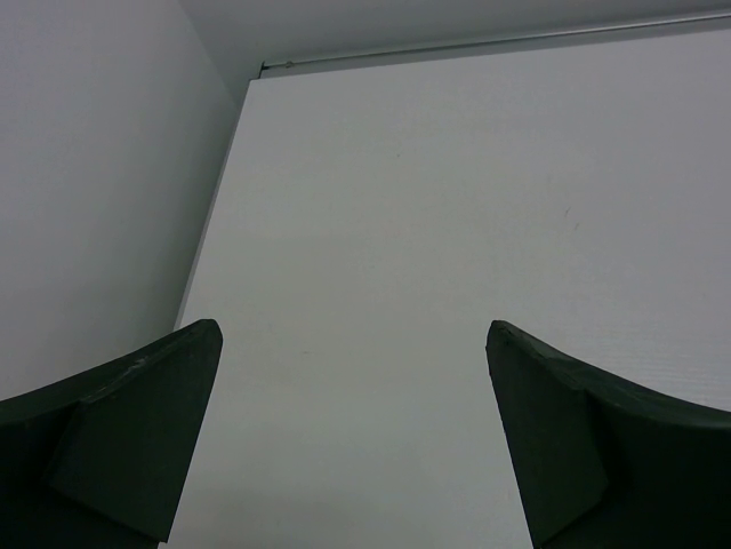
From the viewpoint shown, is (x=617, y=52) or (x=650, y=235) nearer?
(x=650, y=235)

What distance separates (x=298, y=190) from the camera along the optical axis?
0.455m

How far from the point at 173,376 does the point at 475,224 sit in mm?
325

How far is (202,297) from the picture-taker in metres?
0.416

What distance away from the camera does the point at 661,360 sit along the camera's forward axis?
0.314m

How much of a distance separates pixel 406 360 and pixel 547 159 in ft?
0.758

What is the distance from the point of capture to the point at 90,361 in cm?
42.6

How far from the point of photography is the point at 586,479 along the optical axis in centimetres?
8.2

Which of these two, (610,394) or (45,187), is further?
(45,187)

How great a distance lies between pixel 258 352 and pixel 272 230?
0.125 m

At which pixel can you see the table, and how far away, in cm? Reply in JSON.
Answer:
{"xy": [457, 206], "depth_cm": 40.8}

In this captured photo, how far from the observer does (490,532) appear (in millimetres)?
287

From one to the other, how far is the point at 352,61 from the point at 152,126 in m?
0.255

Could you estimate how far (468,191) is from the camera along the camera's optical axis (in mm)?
413

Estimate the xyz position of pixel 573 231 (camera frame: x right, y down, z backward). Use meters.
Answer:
(0.173, -0.041, -0.374)

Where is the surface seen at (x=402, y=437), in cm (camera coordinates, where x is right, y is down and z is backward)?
(2.5, 11.4, -32.5)

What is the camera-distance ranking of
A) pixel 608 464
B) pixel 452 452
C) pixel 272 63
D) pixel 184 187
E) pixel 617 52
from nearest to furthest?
pixel 608 464
pixel 452 452
pixel 617 52
pixel 184 187
pixel 272 63

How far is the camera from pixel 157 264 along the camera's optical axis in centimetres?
51.4
